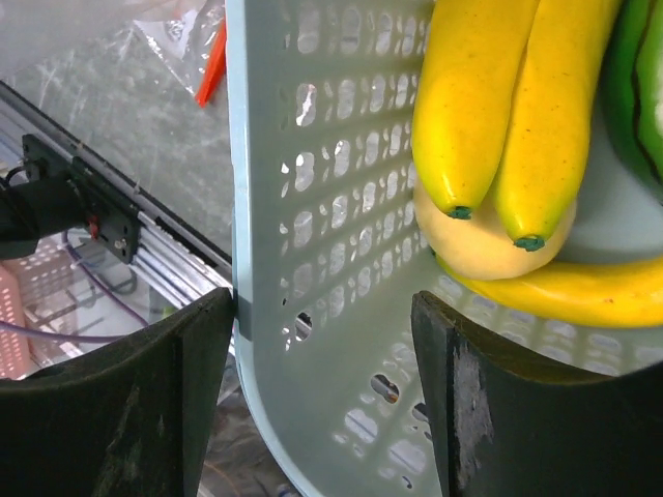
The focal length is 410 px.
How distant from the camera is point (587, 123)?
16.3 centimetres

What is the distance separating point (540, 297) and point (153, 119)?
1.162ft

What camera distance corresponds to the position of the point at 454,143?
0.535 feet

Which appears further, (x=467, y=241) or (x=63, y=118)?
(x=63, y=118)

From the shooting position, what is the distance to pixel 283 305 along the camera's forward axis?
15.3 centimetres

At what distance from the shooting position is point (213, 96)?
33.0 centimetres

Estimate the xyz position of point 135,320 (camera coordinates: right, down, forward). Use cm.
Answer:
(-27.8, 10.2, 55.1)

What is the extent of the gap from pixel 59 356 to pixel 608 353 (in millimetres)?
879

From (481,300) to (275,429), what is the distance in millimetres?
157

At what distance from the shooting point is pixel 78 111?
0.431 m

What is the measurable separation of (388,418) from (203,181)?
27.8 cm

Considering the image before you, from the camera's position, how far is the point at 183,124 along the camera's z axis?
1.180 feet

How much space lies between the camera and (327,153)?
0.155m

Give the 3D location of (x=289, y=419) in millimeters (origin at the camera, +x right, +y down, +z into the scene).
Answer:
(-20, 69, 161)

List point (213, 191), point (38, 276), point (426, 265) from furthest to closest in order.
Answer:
point (38, 276), point (213, 191), point (426, 265)

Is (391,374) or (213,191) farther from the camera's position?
(213,191)

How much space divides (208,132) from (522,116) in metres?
0.266

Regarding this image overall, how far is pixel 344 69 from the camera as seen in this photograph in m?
0.147

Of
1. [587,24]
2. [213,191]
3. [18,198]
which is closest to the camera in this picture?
[587,24]

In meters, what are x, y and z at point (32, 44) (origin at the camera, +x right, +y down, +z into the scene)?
(-0.323, -0.213, 0.425)

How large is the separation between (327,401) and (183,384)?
96 mm

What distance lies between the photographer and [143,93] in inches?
14.58

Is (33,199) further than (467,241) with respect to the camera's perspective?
Yes
